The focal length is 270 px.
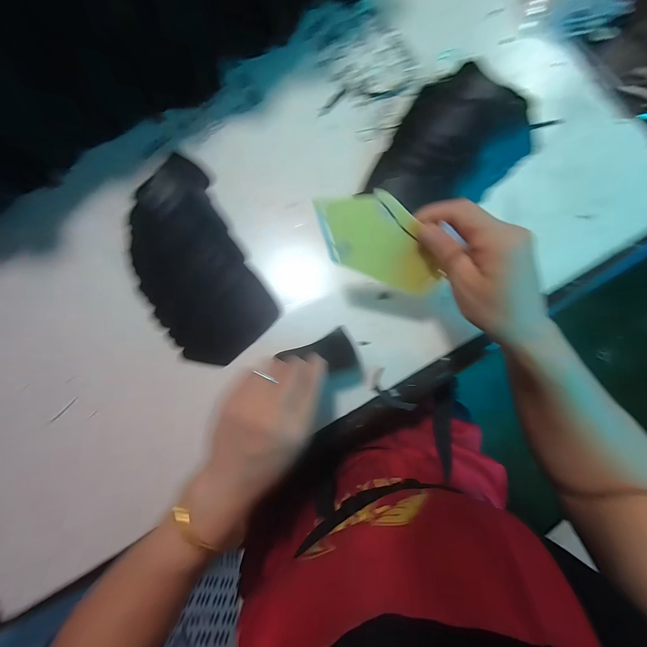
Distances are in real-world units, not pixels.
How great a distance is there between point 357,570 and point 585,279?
390mm

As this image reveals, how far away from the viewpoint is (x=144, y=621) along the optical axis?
21.5 centimetres

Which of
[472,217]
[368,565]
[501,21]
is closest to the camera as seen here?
[368,565]

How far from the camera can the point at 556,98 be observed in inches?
13.32

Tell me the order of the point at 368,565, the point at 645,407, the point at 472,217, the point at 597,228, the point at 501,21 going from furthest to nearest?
the point at 645,407 → the point at 501,21 → the point at 597,228 → the point at 472,217 → the point at 368,565

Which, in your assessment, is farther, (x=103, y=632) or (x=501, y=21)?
(x=501, y=21)

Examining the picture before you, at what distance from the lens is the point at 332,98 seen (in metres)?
0.367

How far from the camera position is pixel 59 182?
1.215 ft

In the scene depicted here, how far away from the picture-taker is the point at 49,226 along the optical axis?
35.8 centimetres

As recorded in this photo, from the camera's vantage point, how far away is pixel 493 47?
362 millimetres

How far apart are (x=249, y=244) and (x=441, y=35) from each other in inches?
15.28

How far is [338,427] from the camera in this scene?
0.344 meters

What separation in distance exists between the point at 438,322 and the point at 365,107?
0.981 ft

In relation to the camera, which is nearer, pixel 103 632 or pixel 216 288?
pixel 103 632

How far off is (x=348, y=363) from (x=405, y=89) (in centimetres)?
36.3

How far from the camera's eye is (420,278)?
0.868 feet

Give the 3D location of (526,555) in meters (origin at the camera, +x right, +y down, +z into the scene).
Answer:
(0.128, 0.147, 0.174)

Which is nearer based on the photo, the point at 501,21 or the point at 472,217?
the point at 472,217

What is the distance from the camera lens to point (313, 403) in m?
0.246

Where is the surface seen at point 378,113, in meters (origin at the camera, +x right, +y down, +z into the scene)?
(0.072, -0.275, 0.359)

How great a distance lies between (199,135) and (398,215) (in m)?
0.314

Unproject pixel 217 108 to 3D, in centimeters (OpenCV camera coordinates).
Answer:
(-14.6, -29.5, 37.6)

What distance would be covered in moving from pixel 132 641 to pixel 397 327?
1.155 feet
